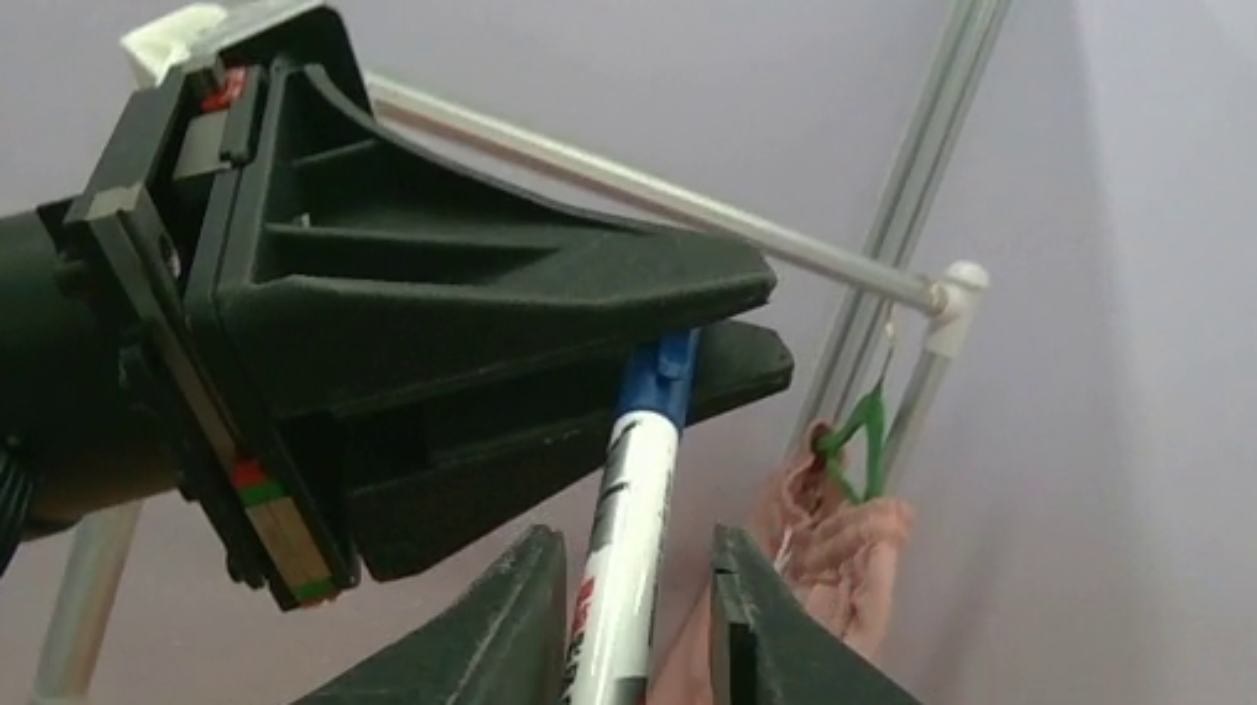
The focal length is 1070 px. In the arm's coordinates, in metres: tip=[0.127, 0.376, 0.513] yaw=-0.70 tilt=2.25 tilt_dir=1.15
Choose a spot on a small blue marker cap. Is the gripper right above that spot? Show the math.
Small blue marker cap: at (656, 374)
Spot straight below the gripper: (638, 552)
Gap right in the picture ≈ -0.006 m
Gap up in the picture ≈ 0.023 m
Picture right, in the arm's axes = (cos(yaw), sin(yaw)) = (cos(-0.70), sin(-0.70)) = (0.765, -0.644)
Picture up, in the arm's axes = (-sin(yaw), cos(yaw)) = (0.644, 0.765)
Move = gap right × picture right + gap up × picture up = -0.006 × (0.765, -0.644) + 0.023 × (0.644, 0.765) = (0.010, 0.021) m
New position = tip + move = (0.127, 0.376) + (0.010, 0.021) = (0.137, 0.397) m
Length of the move = √(0.010² + 0.021²) = 0.023 m
Lined up (within 0.02 m)? 0.023 ≥ 0.02, so no
